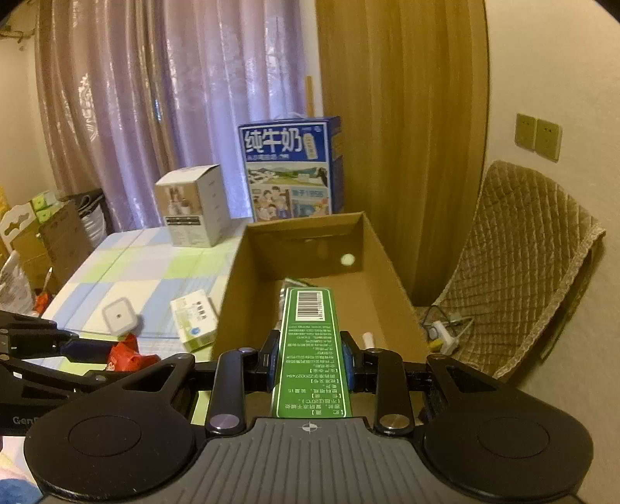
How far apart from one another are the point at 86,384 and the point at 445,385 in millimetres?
160

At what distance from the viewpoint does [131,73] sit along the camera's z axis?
112.0cm

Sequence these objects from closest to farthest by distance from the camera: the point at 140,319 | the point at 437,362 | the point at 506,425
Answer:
the point at 506,425
the point at 437,362
the point at 140,319

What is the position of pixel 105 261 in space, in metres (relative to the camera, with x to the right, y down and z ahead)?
(-0.595, -0.023, 0.705)

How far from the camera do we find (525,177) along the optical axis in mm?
529

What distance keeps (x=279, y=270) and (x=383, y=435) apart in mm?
516

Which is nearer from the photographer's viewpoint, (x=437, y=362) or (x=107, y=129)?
(x=437, y=362)

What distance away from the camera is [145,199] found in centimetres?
157.0

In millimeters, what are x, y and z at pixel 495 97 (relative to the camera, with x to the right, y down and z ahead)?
(544, -499, 606)

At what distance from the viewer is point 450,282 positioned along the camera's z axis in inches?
35.66

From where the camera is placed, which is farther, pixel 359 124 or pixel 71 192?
pixel 71 192

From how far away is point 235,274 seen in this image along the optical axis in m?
0.41

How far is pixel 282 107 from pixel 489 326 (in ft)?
4.43

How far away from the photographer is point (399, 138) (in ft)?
2.36

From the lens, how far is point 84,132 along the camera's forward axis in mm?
1299

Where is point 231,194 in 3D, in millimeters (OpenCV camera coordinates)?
(-453, -439, 1622)

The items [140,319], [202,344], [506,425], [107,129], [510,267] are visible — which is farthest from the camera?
[107,129]

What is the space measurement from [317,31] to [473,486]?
824 mm

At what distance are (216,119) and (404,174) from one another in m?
1.14

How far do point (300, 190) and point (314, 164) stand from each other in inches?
2.95

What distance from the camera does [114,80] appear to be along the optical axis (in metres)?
1.12

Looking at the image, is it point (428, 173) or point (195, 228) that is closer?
point (195, 228)

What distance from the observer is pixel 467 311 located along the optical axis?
0.80 m
